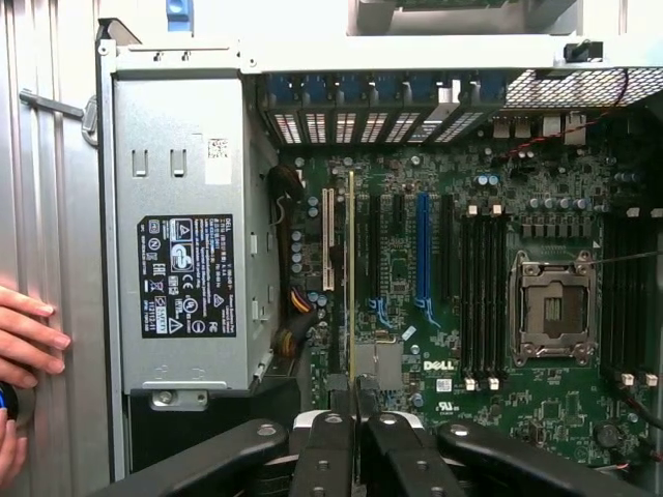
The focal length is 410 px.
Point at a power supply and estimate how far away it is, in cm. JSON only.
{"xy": [186, 274], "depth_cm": 21.2}
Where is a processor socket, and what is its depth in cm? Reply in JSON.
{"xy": [552, 309], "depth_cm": 35.6}
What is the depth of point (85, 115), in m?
0.365
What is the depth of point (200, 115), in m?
0.208
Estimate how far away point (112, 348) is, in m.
0.211
